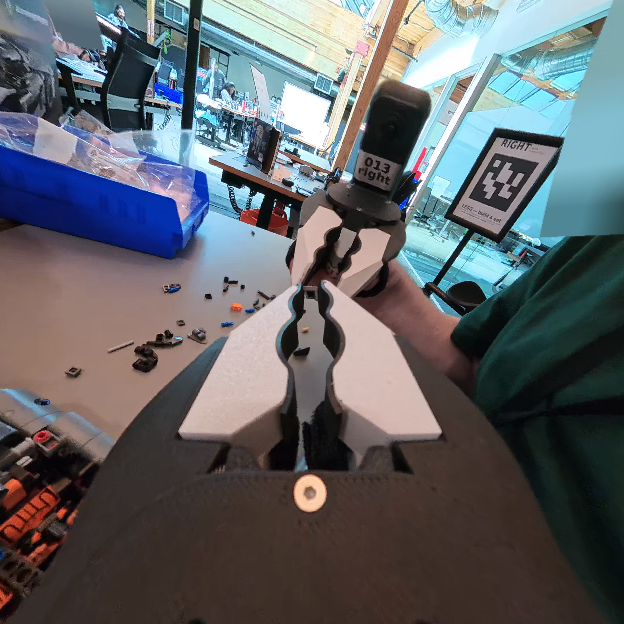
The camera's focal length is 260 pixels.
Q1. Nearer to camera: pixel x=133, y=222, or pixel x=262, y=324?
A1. pixel x=262, y=324

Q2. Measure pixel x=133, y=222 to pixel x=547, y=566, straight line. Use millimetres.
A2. about 482 millimetres

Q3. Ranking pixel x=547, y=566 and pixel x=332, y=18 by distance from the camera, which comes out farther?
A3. pixel x=332, y=18

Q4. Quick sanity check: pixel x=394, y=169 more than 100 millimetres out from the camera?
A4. yep

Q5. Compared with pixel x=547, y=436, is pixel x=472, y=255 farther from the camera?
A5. yep

